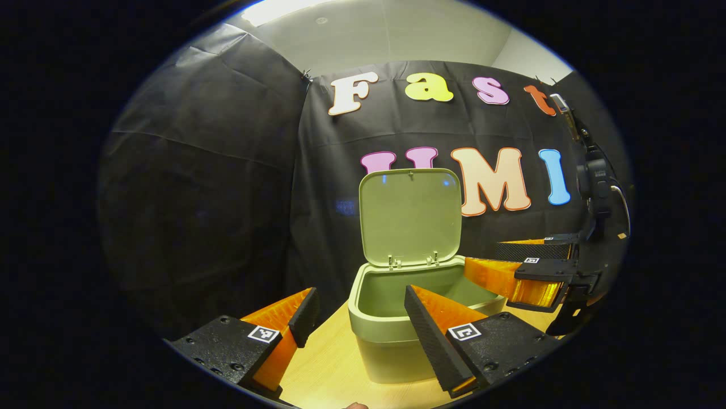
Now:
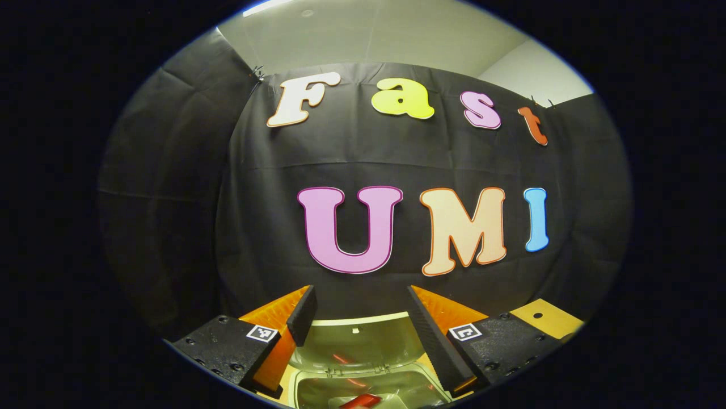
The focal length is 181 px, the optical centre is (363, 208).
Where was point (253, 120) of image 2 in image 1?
[315, 111]
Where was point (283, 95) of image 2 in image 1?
[336, 91]
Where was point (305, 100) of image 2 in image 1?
[355, 94]
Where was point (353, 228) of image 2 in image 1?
hidden
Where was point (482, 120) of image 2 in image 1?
[493, 98]
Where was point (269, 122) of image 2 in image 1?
[330, 112]
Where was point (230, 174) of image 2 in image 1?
[302, 151]
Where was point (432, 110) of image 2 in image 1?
[451, 94]
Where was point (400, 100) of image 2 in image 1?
[426, 89]
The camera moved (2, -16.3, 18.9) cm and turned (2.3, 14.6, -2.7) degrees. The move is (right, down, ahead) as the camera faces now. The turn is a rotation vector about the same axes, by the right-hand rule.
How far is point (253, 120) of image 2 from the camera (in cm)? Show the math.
Same point in image 1: (315, 111)
Lens distortion: too large to triangulate
Estimated depth ≈ 55.6 cm
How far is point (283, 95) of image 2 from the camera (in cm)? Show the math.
Same point in image 1: (336, 91)
Lens distortion: too large to triangulate
Estimated depth ≈ 55.9 cm
